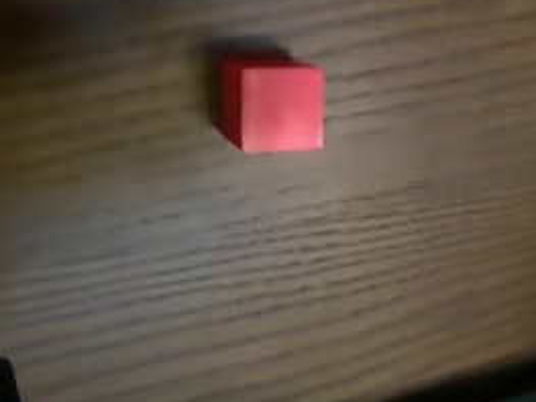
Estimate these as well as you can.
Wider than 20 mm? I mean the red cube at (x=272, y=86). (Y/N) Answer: Y
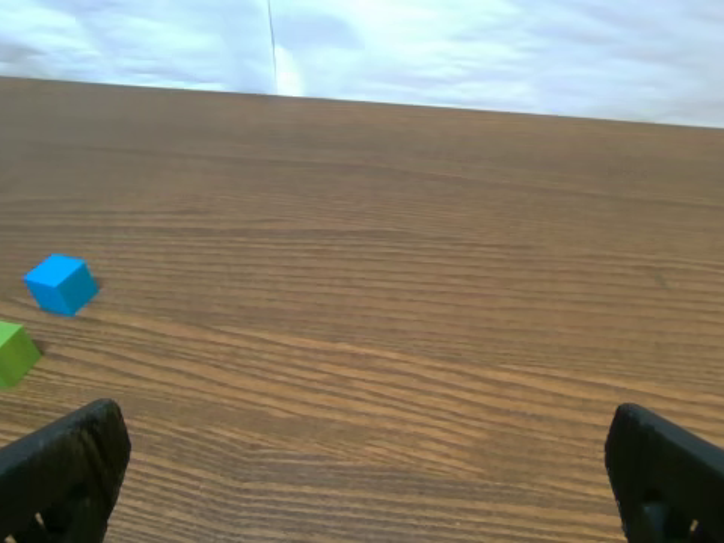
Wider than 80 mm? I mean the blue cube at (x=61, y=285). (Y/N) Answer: N
